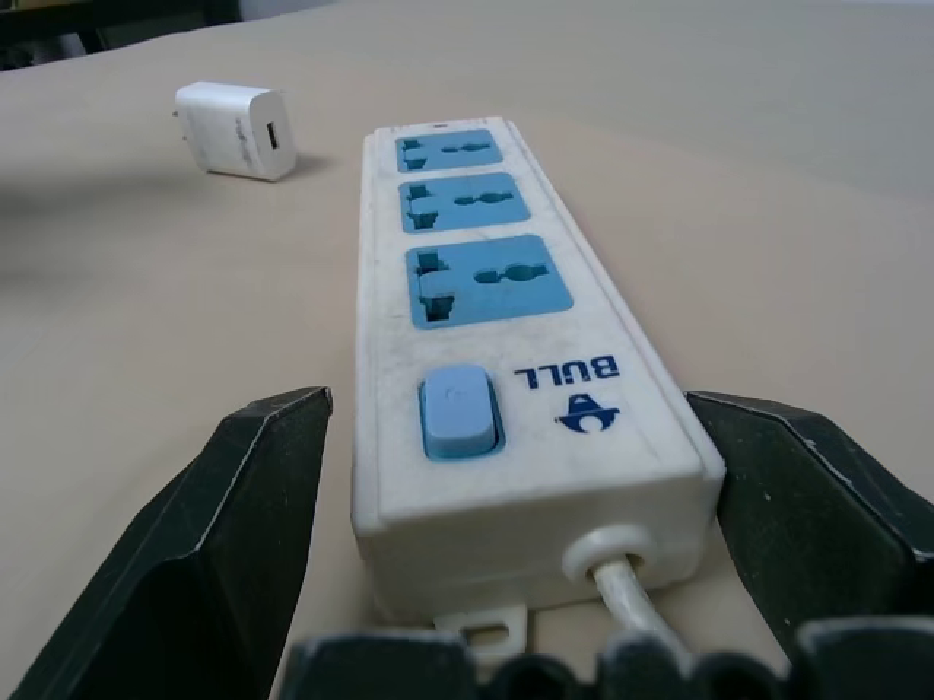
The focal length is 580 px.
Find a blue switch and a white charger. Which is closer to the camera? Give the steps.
Blue switch: pixel (458, 404), depth ≈ 8.9 cm
White charger: pixel (235, 124), depth ≈ 24.9 cm
Compare the depths: 8.9 < 24.9
Answer: blue switch
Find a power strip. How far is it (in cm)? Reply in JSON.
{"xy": [533, 451], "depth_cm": 8.6}
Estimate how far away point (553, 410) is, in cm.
9.2
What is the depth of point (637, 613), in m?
0.082
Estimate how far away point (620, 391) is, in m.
0.094
